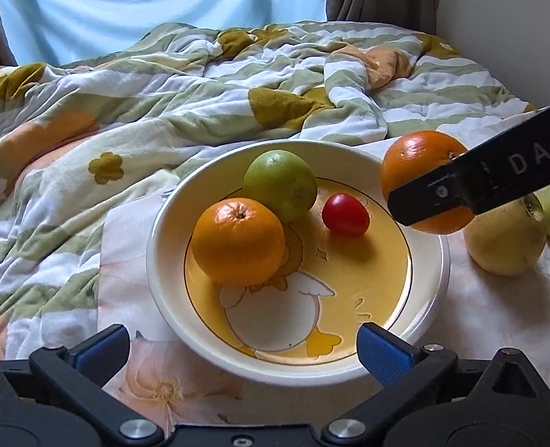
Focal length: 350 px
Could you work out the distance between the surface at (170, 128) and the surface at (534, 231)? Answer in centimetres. 59.2cm.
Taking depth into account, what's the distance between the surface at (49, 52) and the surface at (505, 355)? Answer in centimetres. 156.8cm.
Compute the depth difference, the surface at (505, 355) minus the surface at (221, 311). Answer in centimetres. -13.2cm.
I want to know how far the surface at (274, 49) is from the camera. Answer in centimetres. 92.3cm.
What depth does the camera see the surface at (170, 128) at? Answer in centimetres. 62.2cm.
